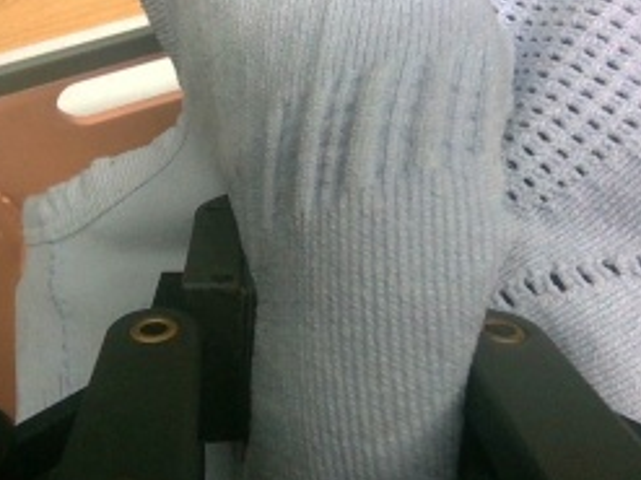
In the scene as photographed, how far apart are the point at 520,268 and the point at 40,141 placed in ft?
0.654

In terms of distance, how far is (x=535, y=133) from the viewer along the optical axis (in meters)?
0.095

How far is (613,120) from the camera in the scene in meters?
0.094

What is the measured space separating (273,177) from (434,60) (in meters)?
0.026

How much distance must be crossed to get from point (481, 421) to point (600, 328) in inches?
1.34

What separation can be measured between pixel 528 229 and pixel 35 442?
78 mm

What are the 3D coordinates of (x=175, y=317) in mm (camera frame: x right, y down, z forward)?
(-20, 11, 76)

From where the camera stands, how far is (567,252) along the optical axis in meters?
0.095

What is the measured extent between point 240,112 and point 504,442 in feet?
0.175

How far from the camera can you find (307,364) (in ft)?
0.243

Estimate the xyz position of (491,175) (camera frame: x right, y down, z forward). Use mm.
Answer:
(22, -8, 76)

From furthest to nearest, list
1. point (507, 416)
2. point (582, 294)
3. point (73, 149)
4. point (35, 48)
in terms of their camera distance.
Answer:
point (35, 48) > point (73, 149) > point (582, 294) > point (507, 416)

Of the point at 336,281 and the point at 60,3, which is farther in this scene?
the point at 60,3

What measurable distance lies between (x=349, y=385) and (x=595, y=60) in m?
0.065

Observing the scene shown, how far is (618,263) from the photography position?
9.4 cm

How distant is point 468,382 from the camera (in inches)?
2.92

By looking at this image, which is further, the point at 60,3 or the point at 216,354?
the point at 60,3

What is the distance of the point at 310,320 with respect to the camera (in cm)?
7.5

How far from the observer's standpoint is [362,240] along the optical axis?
0.239 feet

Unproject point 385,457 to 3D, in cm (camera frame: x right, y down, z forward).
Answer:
(0.8, 2.7, 7.3)

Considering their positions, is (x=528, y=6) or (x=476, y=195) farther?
(x=528, y=6)

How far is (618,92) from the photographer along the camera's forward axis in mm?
94

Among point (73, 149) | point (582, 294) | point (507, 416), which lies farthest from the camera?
point (73, 149)
